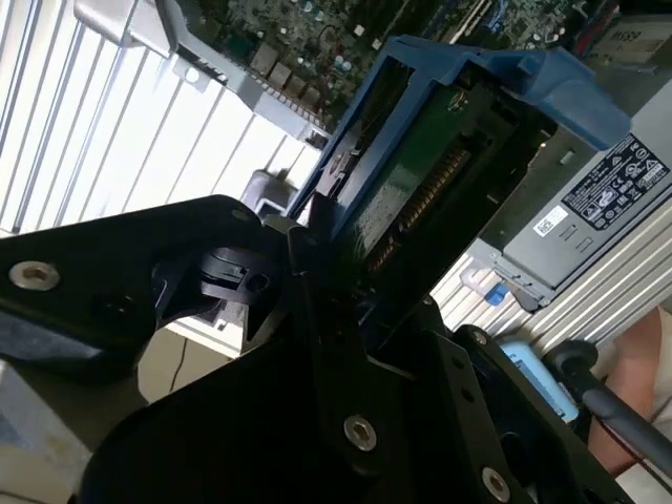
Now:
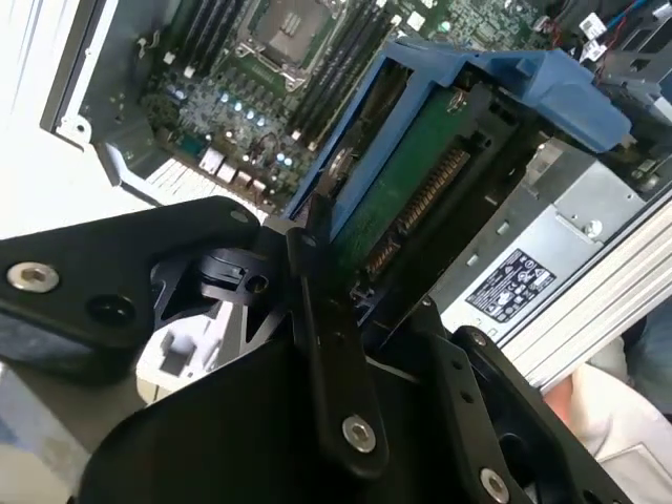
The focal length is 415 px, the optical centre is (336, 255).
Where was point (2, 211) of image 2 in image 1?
[25, 132]
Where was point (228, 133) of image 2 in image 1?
[282, 30]
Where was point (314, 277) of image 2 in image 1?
on the gripper
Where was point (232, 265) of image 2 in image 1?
moved
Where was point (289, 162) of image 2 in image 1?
[347, 66]
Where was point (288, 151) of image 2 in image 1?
[346, 54]
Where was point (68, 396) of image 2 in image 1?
on the gripper
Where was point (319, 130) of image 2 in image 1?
[385, 26]
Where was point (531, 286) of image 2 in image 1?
[639, 182]
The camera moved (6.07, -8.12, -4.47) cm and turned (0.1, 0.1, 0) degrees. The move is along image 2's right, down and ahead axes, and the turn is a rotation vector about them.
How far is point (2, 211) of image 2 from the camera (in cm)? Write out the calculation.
In image 1: (25, 132)
Lens distortion: small
Without the rotation = (25, 132) rotated by (-0.1, -0.1, 0) degrees = (24, 133)
Parallax in y = 133 - 211 = -78 px
Pixels from centre = 133 - 255 = -122 px
Depth = (focal length * move down - pixels from centre * move ahead) / parallax = (415 * (-8.12) - (-122) * (-4.47)) / (-78) = (-3369.8 - 545.34) / (-78) = -3915.14 / (-78) = 50.2 cm
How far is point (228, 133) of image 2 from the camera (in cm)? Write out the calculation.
In image 1: (282, 30)
Lens distortion: small
Without the rotation = (282, 30) rotated by (-0.1, -0.1, 0) degrees = (281, 31)
Parallax in y = 31 - 133 = -102 px
Pixels from centre = 31 - 255 = -224 px
Depth = (focal length * move down - pixels from centre * move ahead) / parallax = (415 * (-8.12) - (-224) * (-4.47)) / (-102) = (-3369.8 - 1001.28) / (-102) = -4371.08 / (-102) = 42.9 cm
